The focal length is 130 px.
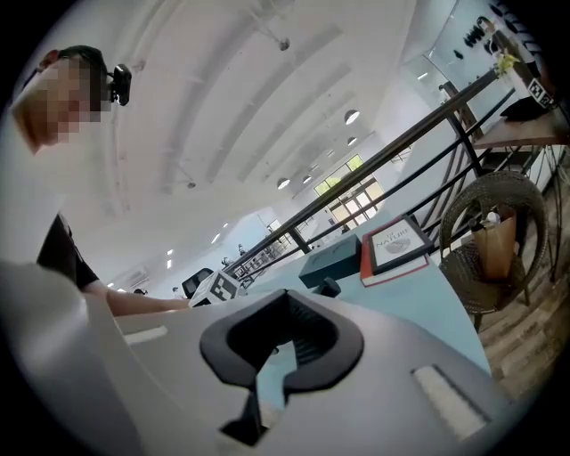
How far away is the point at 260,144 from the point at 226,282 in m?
4.876

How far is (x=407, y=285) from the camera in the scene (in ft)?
0.730

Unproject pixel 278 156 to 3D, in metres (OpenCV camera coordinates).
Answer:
(-0.403, -2.741, 5.123)

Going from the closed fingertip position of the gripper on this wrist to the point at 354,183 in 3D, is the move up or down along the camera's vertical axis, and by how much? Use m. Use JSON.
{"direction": "up", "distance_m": 0.301}

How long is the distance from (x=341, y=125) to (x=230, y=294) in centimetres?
662.9

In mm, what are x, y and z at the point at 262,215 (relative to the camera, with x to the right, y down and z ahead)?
(-1280, -416, 6534)

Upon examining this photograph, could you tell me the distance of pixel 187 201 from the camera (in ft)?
11.955

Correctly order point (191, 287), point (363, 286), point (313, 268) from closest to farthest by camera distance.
point (363, 286) → point (313, 268) → point (191, 287)

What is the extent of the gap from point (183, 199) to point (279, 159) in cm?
393.6

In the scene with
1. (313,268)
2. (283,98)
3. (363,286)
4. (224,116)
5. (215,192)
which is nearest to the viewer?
(363,286)

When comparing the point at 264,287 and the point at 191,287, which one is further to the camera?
the point at 191,287

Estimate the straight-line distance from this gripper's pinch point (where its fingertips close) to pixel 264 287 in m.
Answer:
0.924

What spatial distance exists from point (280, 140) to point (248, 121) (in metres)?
1.641

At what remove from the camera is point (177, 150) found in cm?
220.8

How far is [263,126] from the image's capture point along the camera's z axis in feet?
11.292

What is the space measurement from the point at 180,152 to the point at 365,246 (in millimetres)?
3676

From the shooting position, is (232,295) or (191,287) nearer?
(232,295)

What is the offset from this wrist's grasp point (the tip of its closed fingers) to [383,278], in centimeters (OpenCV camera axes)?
(24.4, 8.4, 17.3)

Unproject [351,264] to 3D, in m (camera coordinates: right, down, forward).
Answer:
(0.201, 0.132, 0.394)

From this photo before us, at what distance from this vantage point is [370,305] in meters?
0.257

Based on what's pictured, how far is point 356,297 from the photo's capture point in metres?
0.309

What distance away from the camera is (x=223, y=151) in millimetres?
3442

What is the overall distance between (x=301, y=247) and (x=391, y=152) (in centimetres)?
90.1

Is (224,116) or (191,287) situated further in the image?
(224,116)

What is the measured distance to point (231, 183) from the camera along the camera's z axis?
16.242ft

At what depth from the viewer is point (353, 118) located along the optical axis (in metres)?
3.076

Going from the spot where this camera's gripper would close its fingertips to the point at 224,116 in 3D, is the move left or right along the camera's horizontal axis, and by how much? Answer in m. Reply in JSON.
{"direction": "left", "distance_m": 1.436}
